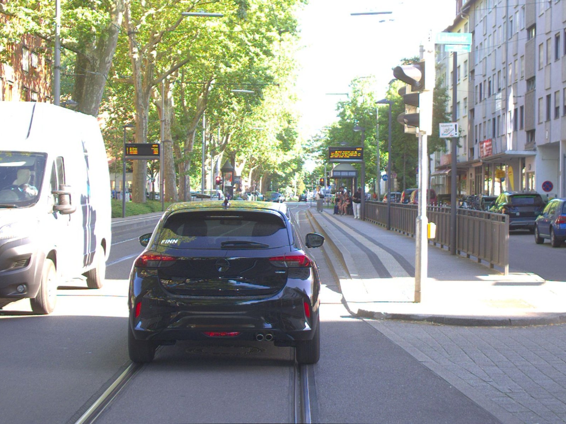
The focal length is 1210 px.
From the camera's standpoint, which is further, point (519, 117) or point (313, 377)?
point (519, 117)

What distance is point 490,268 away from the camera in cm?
2107

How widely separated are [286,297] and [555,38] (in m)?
54.0

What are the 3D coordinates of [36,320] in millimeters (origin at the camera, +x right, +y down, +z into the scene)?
(-2865, 1254, 14056)

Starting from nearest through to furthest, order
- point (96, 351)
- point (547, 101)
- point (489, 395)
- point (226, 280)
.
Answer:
point (489, 395) < point (226, 280) < point (96, 351) < point (547, 101)

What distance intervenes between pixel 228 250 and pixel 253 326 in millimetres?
664

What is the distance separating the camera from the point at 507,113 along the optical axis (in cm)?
7635

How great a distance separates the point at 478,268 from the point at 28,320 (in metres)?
9.60

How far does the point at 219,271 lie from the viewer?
9949 mm

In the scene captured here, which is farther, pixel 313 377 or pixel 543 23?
pixel 543 23

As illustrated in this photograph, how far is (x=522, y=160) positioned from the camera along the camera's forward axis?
235ft

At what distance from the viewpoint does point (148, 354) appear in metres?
10.2

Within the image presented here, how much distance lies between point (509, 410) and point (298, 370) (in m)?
2.38

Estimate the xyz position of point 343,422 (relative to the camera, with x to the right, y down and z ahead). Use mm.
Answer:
(410, 1418, 8231)

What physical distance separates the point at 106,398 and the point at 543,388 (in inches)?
135

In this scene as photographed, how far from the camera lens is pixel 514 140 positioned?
73.3 meters

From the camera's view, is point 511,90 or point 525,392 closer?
point 525,392

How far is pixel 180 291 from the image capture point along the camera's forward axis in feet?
33.0

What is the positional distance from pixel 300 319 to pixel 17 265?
5.30 m

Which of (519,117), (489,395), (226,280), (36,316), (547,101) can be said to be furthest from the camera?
(519,117)

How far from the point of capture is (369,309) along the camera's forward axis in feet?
51.1

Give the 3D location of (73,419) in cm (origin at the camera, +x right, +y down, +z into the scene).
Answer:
(-139, 138, 805)

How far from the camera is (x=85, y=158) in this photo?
16688mm
